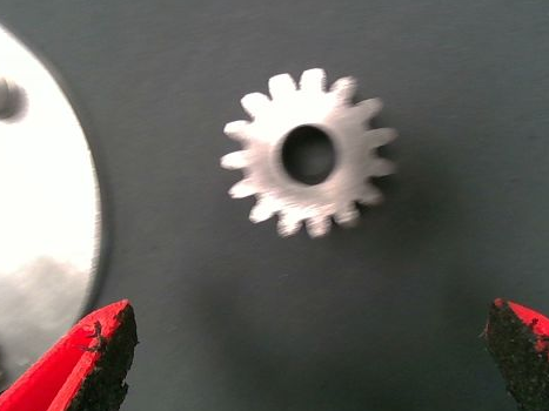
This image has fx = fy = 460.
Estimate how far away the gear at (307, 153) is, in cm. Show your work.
Actual size: about 3.8 cm
Edges: (303, 222), (313, 70)
Size in the image = sqrt((313 - 303)^2 + (222 - 70)^2) = 152 px
Depth = focal length * actual size / size in the image = 460 * 3.8 / 152 = 11.5 cm
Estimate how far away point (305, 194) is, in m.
0.115
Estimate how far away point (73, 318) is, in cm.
14.6
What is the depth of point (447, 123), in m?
0.131
